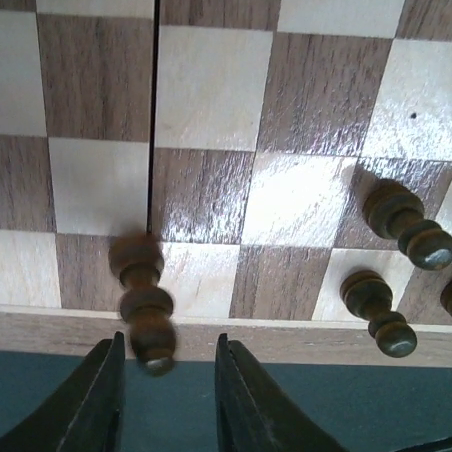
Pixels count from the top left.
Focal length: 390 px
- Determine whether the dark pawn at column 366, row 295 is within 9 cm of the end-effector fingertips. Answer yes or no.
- yes
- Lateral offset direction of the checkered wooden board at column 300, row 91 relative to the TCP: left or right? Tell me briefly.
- Right, that's it.
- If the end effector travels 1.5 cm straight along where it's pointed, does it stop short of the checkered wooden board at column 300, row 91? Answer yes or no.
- yes
